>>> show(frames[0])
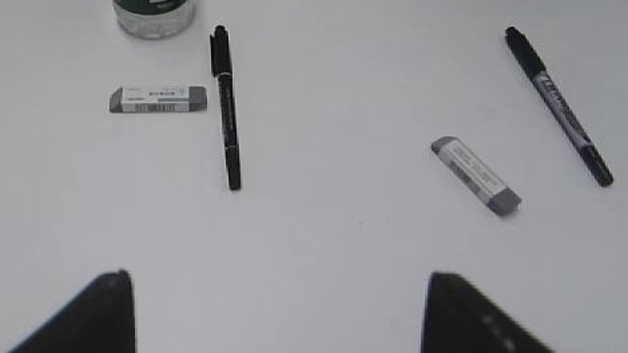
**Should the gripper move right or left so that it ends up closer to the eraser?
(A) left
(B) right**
A

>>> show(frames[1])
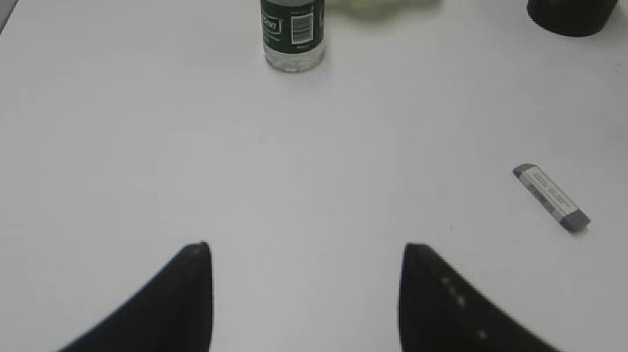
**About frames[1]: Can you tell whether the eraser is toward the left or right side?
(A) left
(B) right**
B

